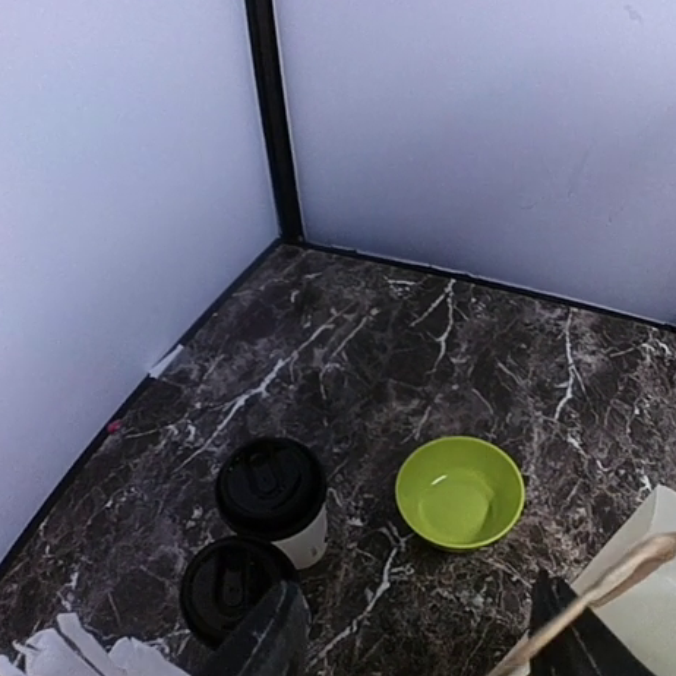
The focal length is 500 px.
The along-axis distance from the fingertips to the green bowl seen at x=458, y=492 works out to 30.3cm.
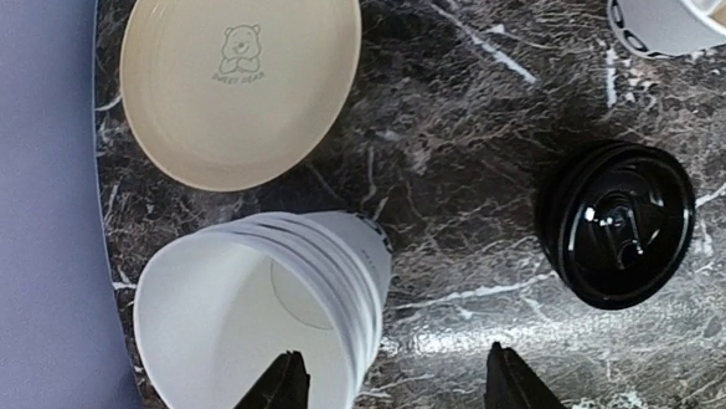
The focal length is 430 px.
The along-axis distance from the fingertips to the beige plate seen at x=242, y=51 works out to 23.3cm.
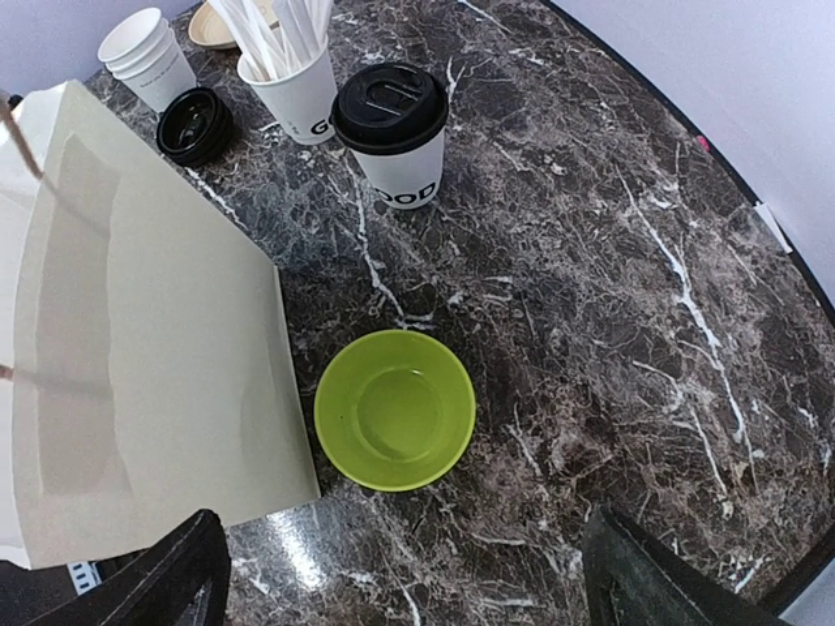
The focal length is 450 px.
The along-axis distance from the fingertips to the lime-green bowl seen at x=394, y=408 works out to 21.4cm.
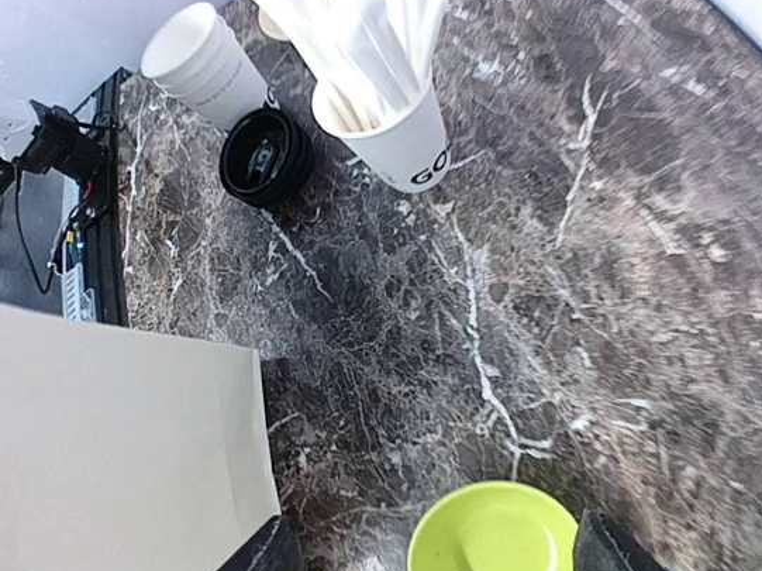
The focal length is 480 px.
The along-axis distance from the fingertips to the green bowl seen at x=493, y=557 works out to 13.1cm.
